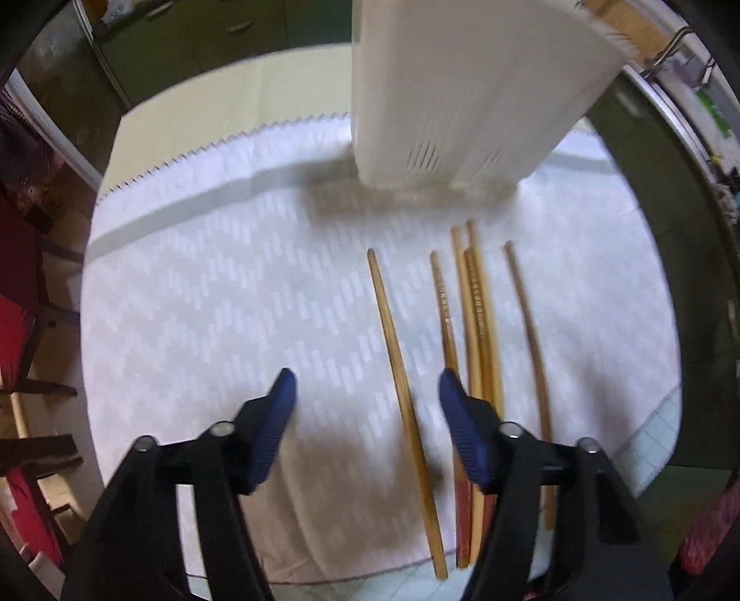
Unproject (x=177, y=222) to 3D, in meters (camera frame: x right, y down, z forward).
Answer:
(-0.143, -0.062, 0.173)

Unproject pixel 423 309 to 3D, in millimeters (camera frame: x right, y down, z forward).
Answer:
(34, 3, 169)

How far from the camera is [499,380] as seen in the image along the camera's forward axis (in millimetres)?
159

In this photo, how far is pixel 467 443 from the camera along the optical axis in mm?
83

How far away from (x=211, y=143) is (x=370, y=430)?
10.09 inches

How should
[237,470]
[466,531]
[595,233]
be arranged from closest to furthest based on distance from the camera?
[237,470], [466,531], [595,233]

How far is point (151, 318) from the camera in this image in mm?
156

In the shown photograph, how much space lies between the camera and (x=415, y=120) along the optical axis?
124 mm

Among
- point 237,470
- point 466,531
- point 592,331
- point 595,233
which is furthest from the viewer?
point 595,233

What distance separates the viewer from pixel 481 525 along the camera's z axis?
0.442 feet

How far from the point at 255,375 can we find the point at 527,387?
17.2cm

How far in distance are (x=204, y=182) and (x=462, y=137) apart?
0.188 metres

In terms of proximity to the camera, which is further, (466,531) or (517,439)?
(466,531)

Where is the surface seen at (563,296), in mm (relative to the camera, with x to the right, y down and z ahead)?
(149, -6, 179)

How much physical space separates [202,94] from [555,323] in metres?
0.407

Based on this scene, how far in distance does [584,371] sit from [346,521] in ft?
0.654

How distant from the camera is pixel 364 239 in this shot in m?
0.177

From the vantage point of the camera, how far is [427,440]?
0.498 ft

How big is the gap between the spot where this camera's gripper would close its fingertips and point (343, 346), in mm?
35

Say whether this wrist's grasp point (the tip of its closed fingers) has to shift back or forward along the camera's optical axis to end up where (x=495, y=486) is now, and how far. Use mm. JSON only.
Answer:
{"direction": "back", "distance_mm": 67}

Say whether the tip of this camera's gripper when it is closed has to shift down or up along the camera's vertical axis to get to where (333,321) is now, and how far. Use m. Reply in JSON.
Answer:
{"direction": "up", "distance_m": 0.025}

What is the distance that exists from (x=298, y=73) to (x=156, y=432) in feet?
1.141

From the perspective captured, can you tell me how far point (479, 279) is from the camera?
174mm

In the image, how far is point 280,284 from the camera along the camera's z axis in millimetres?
167

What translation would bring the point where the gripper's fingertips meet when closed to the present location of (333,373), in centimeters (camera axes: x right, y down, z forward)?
(-1.9, 0.4, 2.7)

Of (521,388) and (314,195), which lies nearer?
(521,388)
